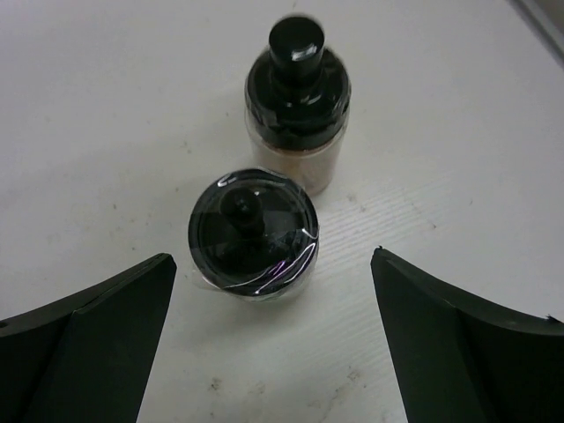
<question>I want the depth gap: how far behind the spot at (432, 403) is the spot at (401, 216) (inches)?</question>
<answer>7.2 inches.</answer>
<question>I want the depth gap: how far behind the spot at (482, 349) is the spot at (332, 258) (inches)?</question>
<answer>7.8 inches.</answer>
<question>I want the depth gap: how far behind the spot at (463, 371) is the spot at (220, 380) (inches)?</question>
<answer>6.7 inches.</answer>
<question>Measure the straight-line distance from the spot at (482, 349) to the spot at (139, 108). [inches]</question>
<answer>Around 12.5 inches.</answer>
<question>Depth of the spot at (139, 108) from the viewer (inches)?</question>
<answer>Looks like 12.2 inches.</answer>
